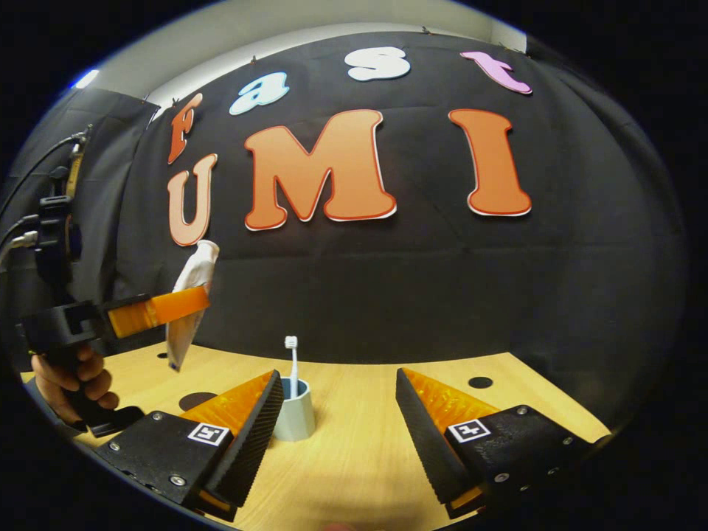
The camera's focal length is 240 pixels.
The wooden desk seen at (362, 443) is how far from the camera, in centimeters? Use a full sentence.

From the viewpoint of this photo, the wooden desk seen at (362, 443) is 24.9 centimeters away.

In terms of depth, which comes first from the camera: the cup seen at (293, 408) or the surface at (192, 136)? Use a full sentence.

Of the two, the cup seen at (293, 408) and the surface at (192, 136), the one nearest the camera is the cup seen at (293, 408).

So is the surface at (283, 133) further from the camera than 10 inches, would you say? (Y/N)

Y.

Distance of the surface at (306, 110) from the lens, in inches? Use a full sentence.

In camera coordinates, the surface at (306, 110) has a depth of 18.2 inches.

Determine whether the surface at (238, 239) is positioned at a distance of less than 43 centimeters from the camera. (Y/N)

N.

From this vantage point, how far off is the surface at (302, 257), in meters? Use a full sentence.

Along the camera's viewing axis, the surface at (302, 257) is 0.516 meters out.

